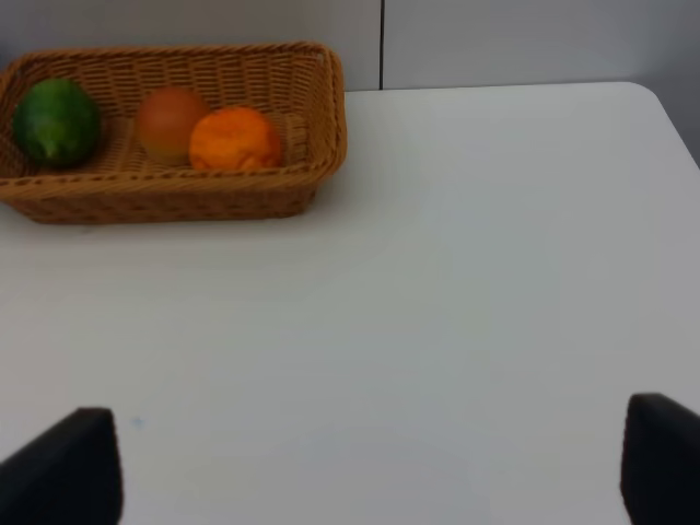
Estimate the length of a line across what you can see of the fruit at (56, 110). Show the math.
Physical size ≈ 7.3 cm
Edge pixels: (56, 79), (56, 166)
Size in the image = 166 - 79 = 87 px
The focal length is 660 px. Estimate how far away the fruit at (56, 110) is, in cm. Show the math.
Distance from the camera = focal length · physical size / size in the image = 660 · 7.3 / 87 = 55.4 cm
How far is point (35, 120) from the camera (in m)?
0.534
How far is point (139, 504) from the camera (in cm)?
38.5
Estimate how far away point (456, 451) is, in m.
0.402
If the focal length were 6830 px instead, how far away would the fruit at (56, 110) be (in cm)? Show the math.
Distance from the camera = focal length · physical size / size in the image = 6830 · 7.3 / 87 = 573.1 cm
